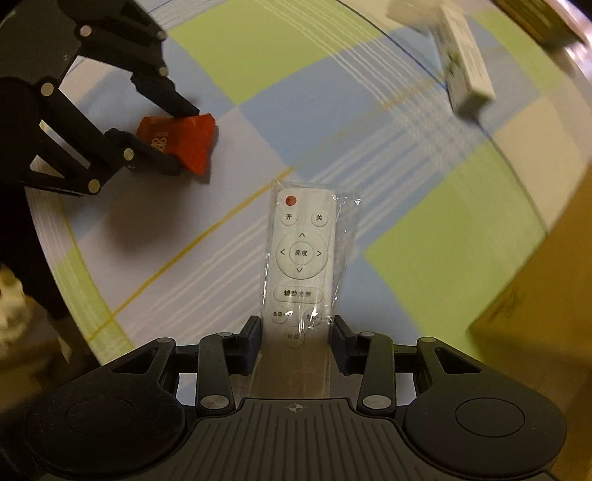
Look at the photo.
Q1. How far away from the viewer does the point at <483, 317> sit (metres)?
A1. 0.183 m

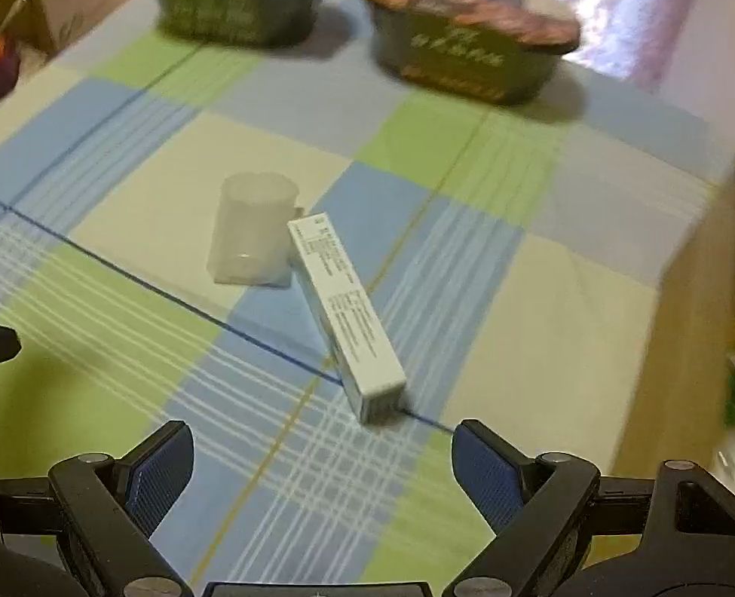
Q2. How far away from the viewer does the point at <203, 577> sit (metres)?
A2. 0.258 m

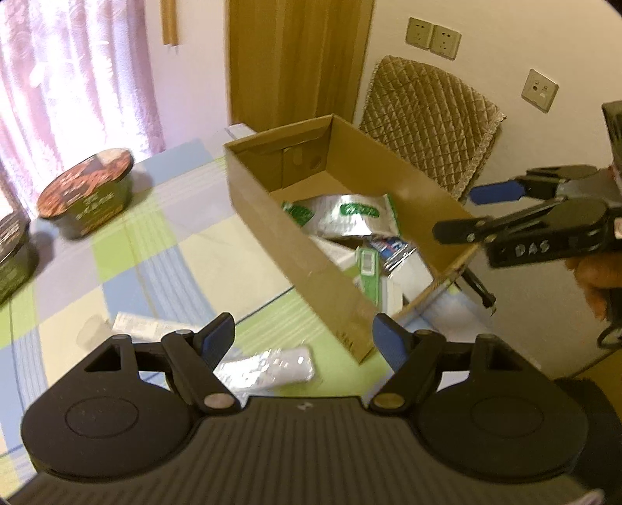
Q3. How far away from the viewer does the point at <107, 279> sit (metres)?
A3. 0.376 m

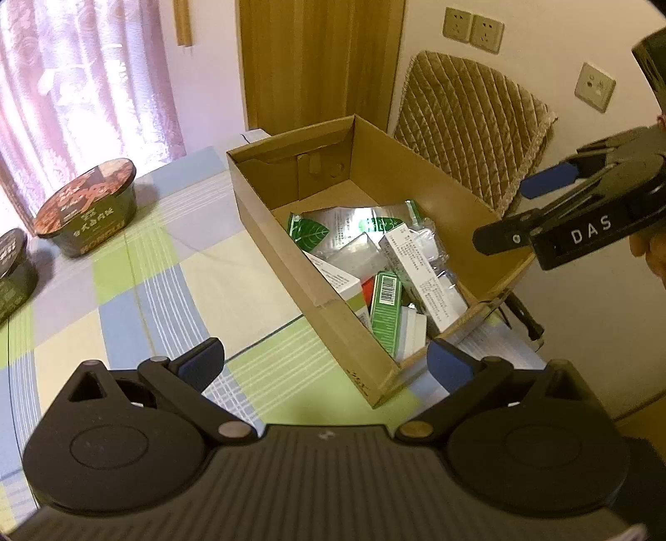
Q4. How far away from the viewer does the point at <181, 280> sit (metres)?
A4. 0.397 m

